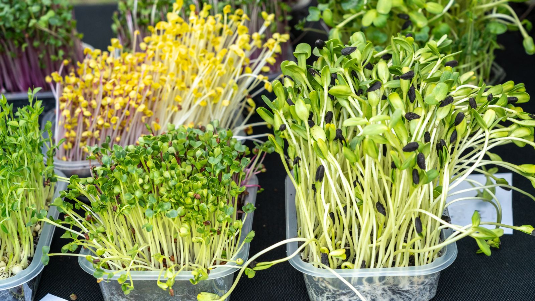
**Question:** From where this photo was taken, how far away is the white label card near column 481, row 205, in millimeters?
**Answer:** About 594 millimeters.

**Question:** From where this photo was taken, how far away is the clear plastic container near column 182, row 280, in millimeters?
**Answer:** About 478 millimeters.

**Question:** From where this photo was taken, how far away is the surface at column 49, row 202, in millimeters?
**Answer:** About 573 millimeters.

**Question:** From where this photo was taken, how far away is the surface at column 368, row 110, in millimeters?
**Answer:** About 476 millimeters.

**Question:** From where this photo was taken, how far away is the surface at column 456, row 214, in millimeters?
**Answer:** About 586 millimeters.

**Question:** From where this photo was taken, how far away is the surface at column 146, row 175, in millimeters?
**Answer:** About 487 millimeters.

